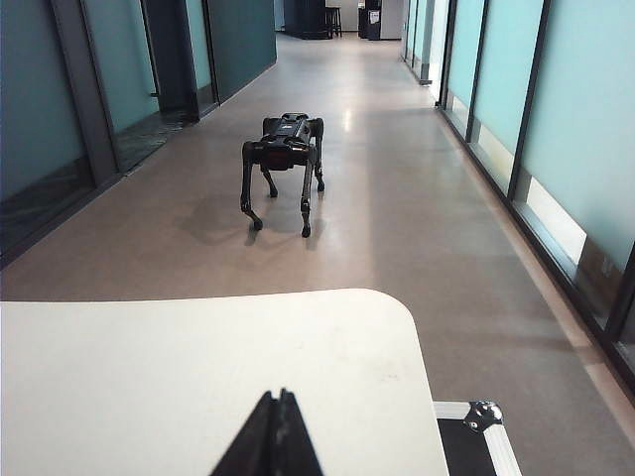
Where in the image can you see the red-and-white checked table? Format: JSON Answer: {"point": null}
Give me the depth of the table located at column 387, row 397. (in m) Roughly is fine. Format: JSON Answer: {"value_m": 0.3}
